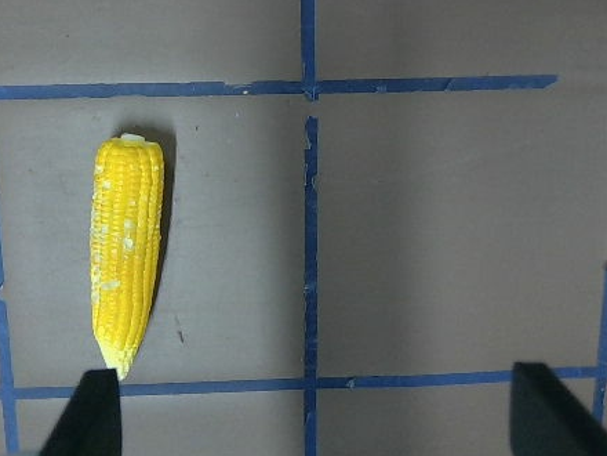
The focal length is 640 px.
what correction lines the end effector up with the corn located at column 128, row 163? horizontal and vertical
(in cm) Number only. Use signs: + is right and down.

(-10.3, -1.9)

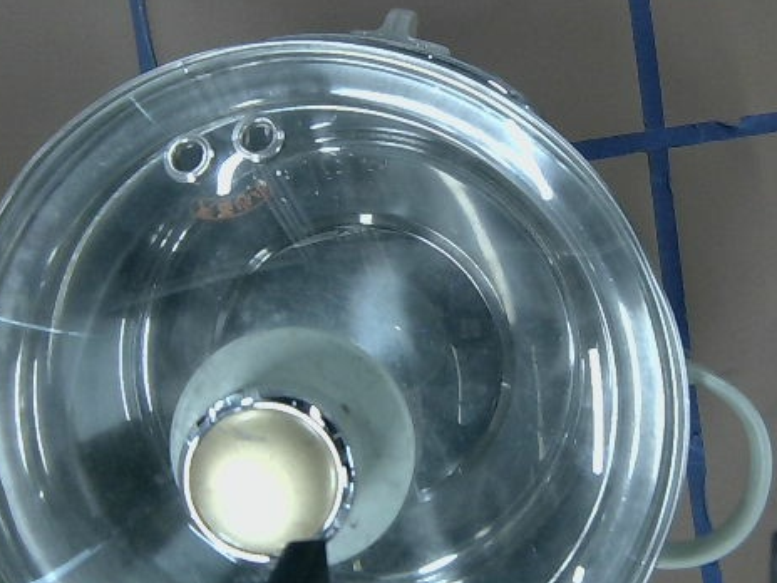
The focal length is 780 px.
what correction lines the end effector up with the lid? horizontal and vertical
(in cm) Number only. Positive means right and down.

(-8.8, -4.9)

